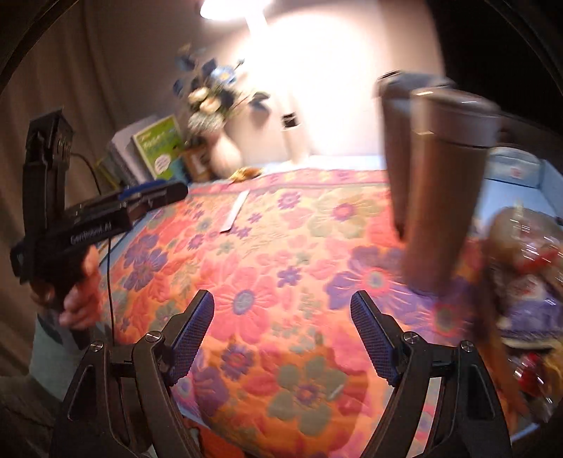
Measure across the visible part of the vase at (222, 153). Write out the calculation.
Physical span ≈ 8.6 cm
Opposite edges: (209, 158), (238, 148)
Span in pixels = √((238 - 209)² + (158 - 148)²) = 31 px
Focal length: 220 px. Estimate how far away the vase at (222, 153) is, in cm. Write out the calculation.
Depth = focal length × physical span / span in pixels = 220 × 8.6 / 31 = 61.0 cm
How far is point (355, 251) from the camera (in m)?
0.273
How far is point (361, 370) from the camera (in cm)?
16.1
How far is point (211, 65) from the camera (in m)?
0.424
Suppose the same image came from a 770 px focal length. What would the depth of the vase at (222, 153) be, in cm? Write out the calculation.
Depth = focal length × physical span / span in pixels = 770 × 8.6 / 31 = 213.6 cm
